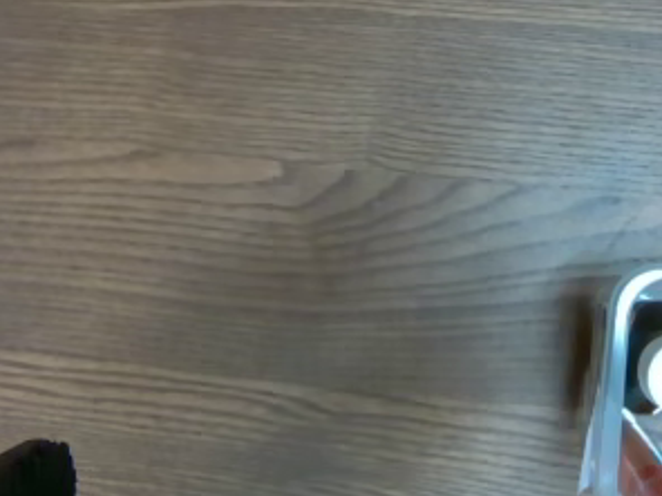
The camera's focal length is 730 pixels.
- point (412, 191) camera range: 398 millimeters
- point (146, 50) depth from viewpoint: 426 millimeters
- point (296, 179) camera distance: 409 millimeters
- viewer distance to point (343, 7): 407 millimeters
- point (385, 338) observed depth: 399 millimeters
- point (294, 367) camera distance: 407 millimeters
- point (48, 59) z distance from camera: 436 millimeters
